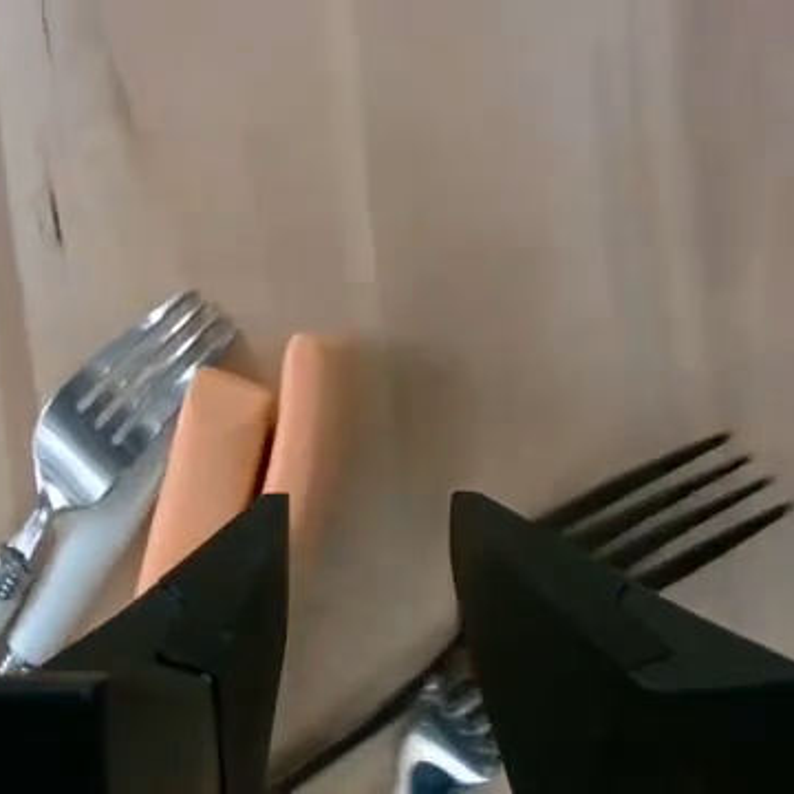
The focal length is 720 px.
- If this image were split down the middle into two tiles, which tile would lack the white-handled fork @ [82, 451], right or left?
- Right
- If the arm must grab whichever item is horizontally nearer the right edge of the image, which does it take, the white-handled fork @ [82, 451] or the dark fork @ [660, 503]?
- The dark fork
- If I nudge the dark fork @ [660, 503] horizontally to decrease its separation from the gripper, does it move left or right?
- Left
